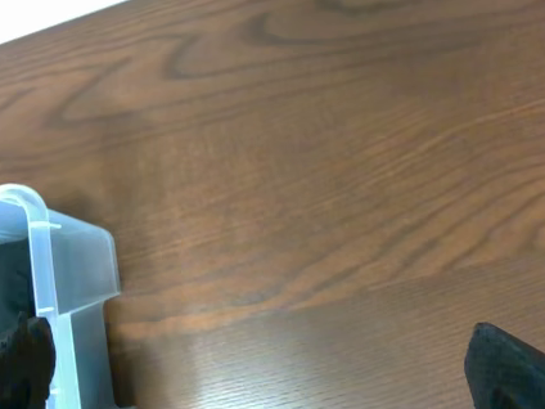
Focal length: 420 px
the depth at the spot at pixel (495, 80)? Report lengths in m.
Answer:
0.381 m
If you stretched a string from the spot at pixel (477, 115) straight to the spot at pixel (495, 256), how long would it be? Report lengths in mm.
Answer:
126 mm
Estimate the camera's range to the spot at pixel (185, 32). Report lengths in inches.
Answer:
16.6 in
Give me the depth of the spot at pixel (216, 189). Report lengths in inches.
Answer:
15.6 in
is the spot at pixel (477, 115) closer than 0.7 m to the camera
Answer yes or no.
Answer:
yes
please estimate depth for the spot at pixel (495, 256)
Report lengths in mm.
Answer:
361 mm
